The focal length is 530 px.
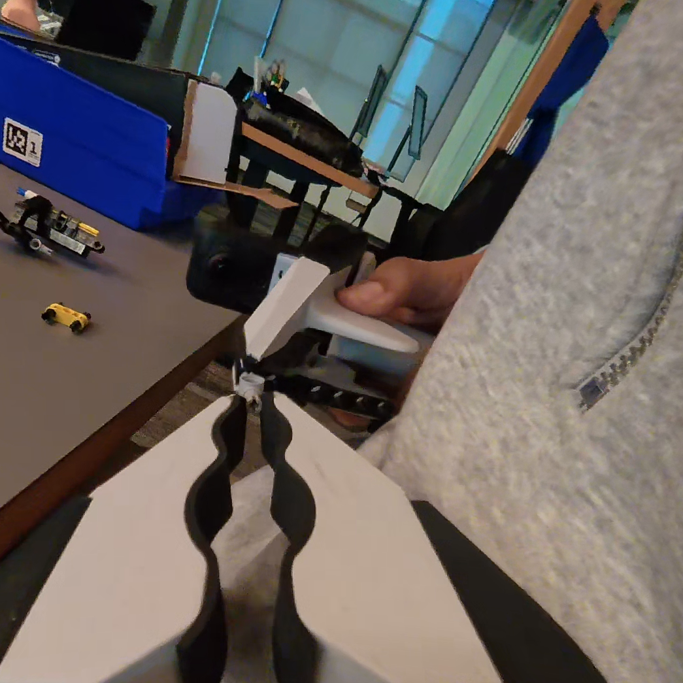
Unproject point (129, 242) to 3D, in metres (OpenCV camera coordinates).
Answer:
(-0.201, -0.089, 0.493)

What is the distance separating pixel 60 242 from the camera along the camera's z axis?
380 millimetres

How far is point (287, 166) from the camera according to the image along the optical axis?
179.7cm

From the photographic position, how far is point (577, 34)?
2601mm

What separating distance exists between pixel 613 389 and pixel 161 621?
114mm

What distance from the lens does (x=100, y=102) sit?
490 millimetres

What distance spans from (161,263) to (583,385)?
1.358ft

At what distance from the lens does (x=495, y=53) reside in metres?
5.958

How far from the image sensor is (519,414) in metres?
0.151

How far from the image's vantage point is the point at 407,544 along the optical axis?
0.083 m

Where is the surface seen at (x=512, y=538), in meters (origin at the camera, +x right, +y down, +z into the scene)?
(0.041, 0.049, 0.129)

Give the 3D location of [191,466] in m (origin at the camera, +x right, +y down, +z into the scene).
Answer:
(-0.029, 0.024, 0.096)

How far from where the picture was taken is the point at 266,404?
0.411 ft

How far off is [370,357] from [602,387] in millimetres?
133

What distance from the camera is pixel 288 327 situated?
0.607 ft
